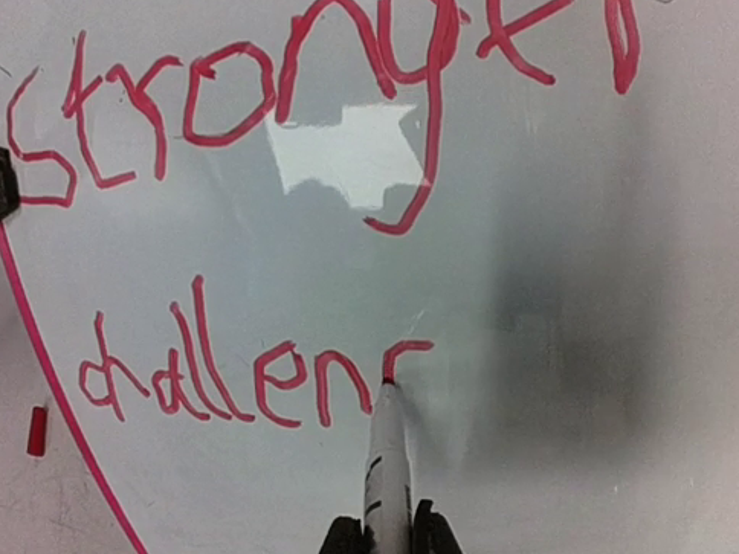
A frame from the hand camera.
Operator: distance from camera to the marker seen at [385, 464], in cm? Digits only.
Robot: 11.3
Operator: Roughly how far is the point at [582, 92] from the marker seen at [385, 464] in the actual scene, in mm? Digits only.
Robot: 96
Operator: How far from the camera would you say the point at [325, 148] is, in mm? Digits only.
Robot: 125
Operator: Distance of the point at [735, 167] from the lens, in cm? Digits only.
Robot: 10.6
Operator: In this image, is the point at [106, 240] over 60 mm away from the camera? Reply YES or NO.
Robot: YES
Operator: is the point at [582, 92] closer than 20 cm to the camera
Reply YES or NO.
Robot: YES
